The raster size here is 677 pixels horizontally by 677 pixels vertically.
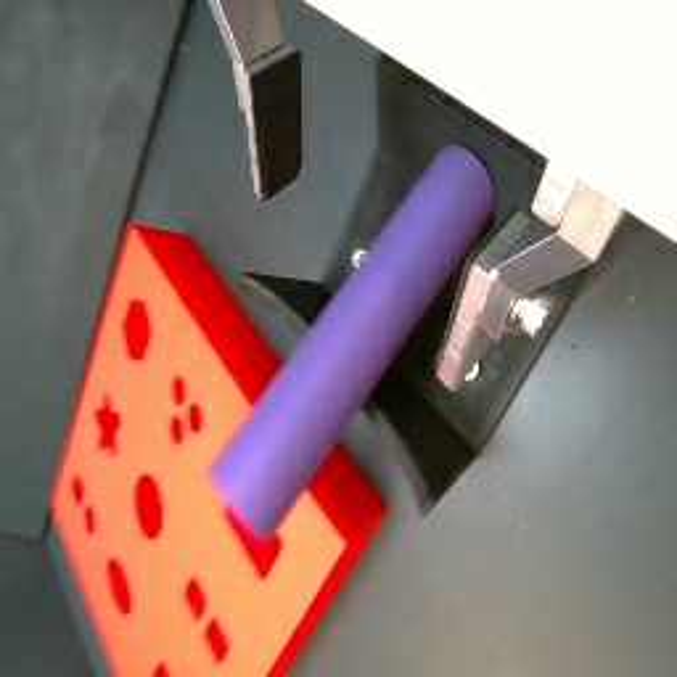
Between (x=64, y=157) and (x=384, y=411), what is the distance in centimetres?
33.4

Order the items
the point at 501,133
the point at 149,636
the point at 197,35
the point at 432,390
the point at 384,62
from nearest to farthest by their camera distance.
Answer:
the point at 501,133 < the point at 384,62 < the point at 432,390 < the point at 149,636 < the point at 197,35

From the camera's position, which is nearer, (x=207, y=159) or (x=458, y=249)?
(x=458, y=249)

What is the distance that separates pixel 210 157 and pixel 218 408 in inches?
6.24

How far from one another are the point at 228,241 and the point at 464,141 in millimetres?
188

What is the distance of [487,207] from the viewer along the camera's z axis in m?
0.187

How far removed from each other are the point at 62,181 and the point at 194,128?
130mm

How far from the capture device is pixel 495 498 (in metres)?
0.212

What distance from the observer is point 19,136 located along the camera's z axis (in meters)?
0.342

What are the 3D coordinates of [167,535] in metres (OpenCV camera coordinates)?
(-0.112, 0.100, 0.284)

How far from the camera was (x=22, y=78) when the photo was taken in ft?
1.074

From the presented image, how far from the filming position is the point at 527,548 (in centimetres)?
20.4

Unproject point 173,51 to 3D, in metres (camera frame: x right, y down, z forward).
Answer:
(-0.131, -0.182, 0.343)

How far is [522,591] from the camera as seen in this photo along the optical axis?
20.6 centimetres

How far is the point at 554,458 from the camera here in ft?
0.646

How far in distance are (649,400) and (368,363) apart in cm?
12.3

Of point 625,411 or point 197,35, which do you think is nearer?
point 625,411

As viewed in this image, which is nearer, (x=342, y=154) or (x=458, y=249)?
(x=458, y=249)

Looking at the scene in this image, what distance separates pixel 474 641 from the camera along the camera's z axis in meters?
0.219

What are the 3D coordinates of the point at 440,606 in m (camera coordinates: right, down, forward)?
(0.061, 0.111, 0.229)

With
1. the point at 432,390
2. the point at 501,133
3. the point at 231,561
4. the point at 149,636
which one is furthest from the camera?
the point at 149,636

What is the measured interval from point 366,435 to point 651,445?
14.0 centimetres

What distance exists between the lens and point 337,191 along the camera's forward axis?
26.0cm
